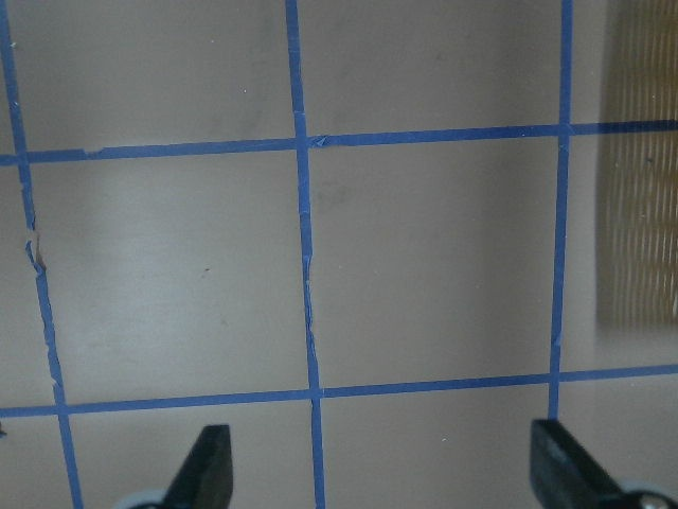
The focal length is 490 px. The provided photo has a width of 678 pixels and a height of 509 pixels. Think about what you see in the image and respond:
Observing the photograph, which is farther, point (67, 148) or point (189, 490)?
point (67, 148)

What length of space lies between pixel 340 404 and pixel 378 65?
320 mm

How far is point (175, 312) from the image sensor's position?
1.514 feet

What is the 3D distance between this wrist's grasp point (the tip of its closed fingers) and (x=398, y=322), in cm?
31.7

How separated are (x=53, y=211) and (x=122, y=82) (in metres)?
0.130

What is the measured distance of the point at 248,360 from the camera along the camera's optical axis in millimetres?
475

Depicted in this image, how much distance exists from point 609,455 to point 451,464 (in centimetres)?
16.8

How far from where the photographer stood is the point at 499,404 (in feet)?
1.630

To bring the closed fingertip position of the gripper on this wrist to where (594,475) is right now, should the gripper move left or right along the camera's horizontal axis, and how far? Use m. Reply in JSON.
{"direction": "right", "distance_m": 0.046}

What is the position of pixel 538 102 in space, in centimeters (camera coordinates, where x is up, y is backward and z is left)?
(13.7, -43.7, -17.6)

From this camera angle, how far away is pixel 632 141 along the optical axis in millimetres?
448

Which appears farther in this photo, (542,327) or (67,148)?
(542,327)

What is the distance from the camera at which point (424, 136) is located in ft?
1.439

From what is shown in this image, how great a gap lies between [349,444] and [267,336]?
0.141 m

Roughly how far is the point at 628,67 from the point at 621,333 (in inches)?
9.87

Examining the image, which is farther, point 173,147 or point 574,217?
point 574,217

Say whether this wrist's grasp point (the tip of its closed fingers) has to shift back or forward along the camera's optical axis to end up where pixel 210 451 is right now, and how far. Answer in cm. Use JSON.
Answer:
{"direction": "back", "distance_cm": 3.2}

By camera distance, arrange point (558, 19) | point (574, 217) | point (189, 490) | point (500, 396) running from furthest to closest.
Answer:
point (500, 396) → point (574, 217) → point (558, 19) → point (189, 490)

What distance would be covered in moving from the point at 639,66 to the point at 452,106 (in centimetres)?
17.0

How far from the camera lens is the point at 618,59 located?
432 mm

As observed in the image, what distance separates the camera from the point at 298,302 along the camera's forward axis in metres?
0.465

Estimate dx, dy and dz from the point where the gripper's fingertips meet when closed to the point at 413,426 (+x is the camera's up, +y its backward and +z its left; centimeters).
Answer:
(-11.5, -33.7, -6.2)

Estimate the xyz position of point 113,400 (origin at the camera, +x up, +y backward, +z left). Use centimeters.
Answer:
(-14.0, -47.6, 22.0)

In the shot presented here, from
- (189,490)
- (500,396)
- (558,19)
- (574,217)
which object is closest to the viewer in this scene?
(189,490)

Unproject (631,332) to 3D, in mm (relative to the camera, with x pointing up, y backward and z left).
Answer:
(-76, -487, -289)

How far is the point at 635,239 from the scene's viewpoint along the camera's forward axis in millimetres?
467

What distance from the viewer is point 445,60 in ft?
1.398
